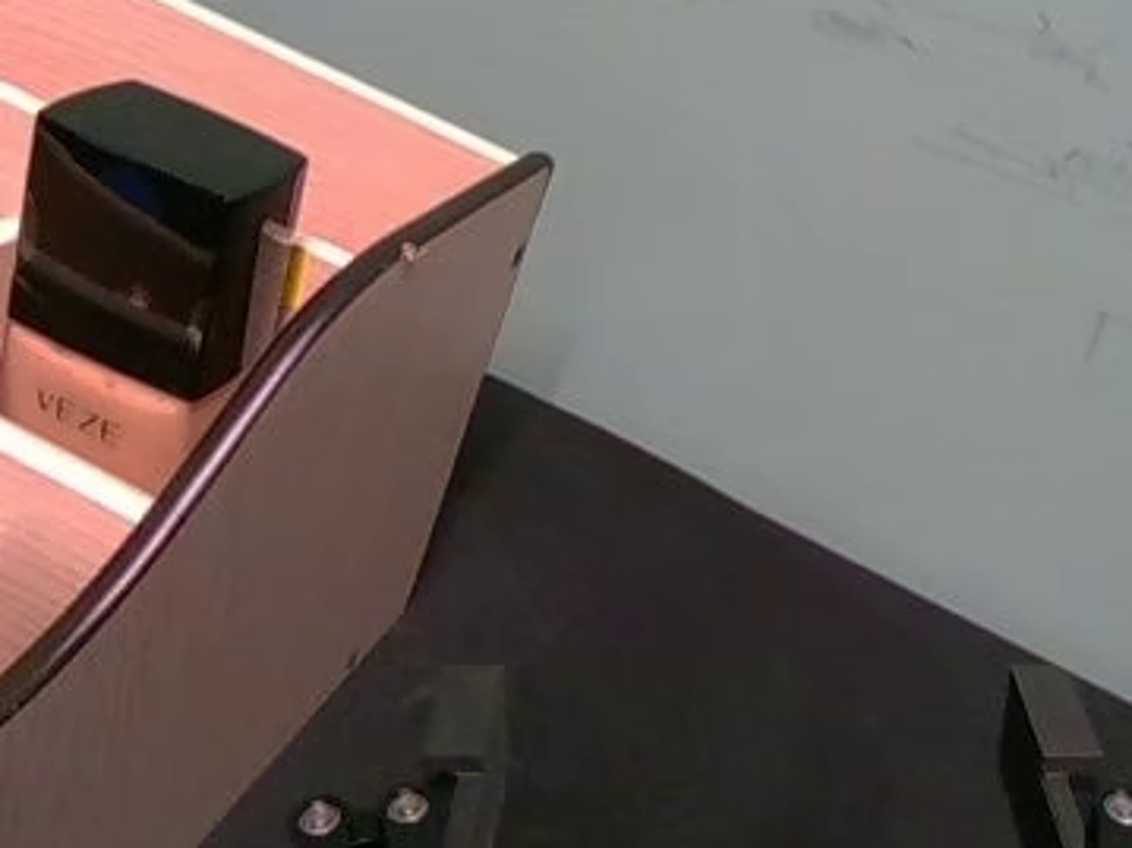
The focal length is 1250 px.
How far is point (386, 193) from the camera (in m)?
0.28
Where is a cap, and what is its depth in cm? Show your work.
Pixel: (156, 193)
Endpoints: (97, 360), (198, 108)
Apparent span = sqrt((198 - 97)**2 + (360 - 108)**2) = 271 px
Actual span ~ 4.6 cm
Distance = focal length * actual span / apparent span = 1250 * 4.6 / 271 = 21.2 cm
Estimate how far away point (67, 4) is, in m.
0.29
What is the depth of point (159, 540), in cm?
17.9
